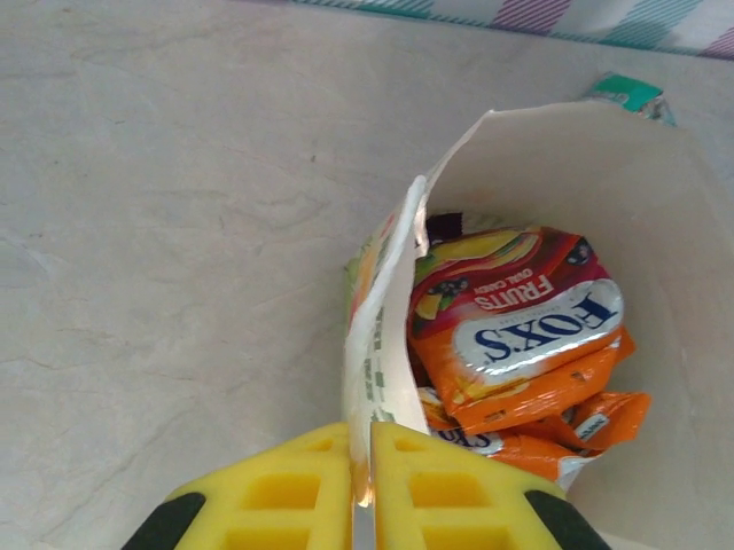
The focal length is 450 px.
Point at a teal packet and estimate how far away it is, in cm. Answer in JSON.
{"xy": [627, 93], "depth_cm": 52.3}
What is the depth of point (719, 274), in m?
0.22
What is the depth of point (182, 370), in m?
0.37
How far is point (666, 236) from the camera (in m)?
0.23
